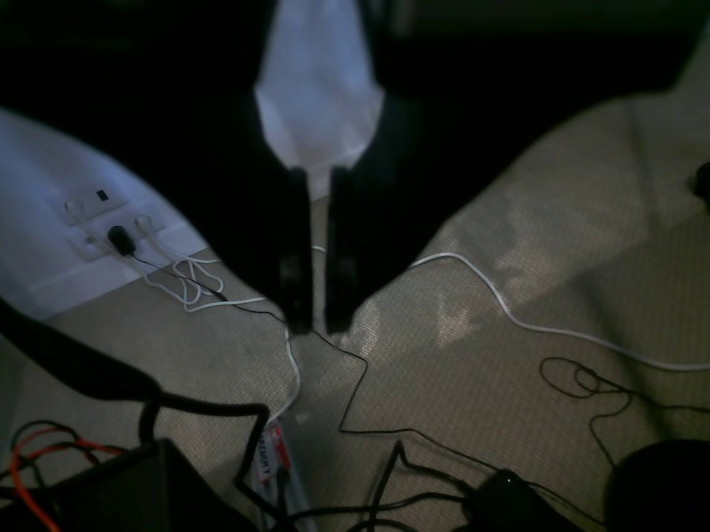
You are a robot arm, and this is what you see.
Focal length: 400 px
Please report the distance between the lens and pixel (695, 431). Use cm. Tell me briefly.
The range from the camera to pixel (695, 431) is 30.6 cm.
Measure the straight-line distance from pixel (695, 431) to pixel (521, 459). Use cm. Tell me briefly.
Pixel (695, 431) and pixel (521, 459) are 12.6 cm apart.
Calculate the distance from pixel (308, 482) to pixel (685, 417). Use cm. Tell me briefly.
The estimated distance from pixel (685, 417) to pixel (308, 482) is 29.2 cm.
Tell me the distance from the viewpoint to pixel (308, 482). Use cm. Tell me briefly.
The image puts pixel (308, 482) at a depth of 32.1 cm.
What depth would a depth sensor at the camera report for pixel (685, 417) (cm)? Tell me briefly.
In camera coordinates, pixel (685, 417) has a depth of 31.3 cm.
